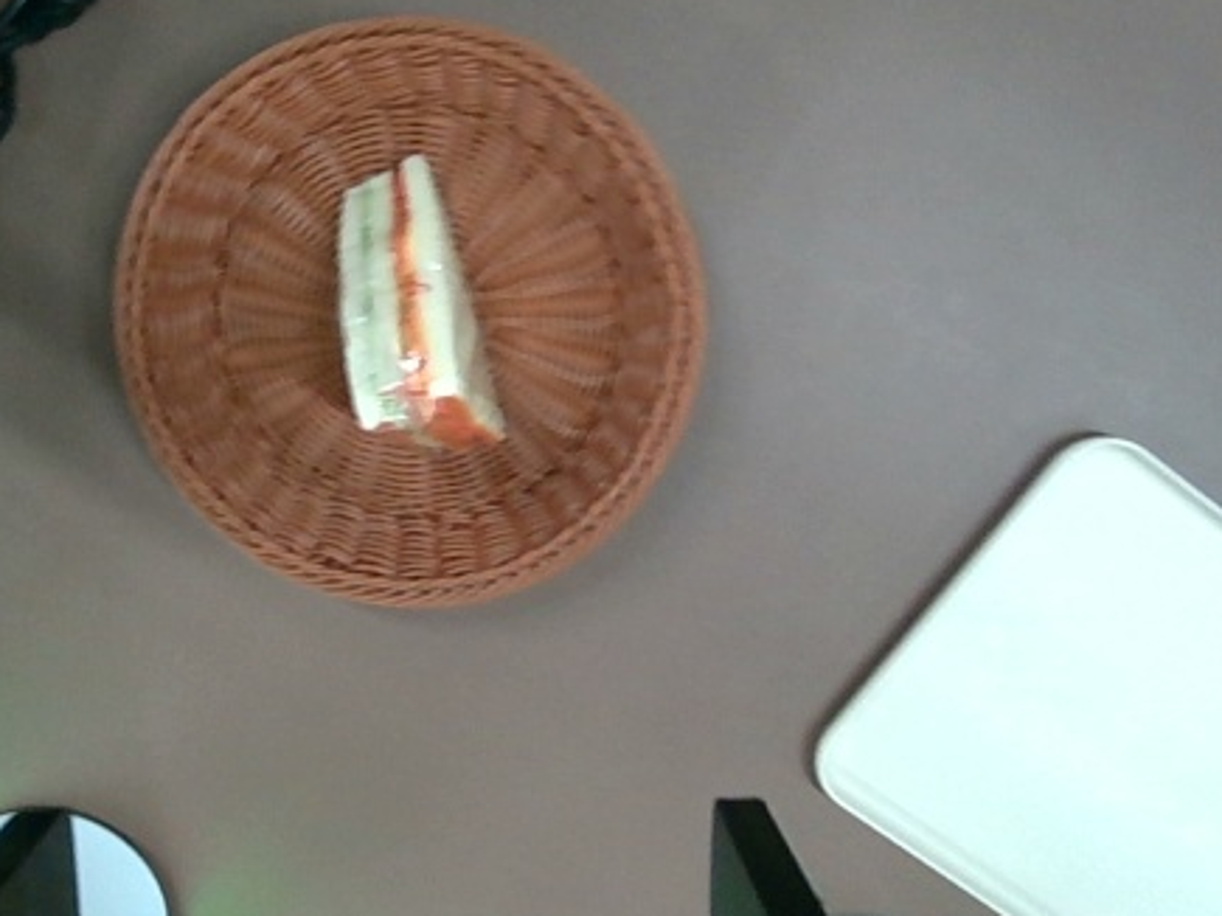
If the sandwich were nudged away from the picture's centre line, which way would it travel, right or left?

Left.

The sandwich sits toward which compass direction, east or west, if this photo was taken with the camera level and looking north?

West.

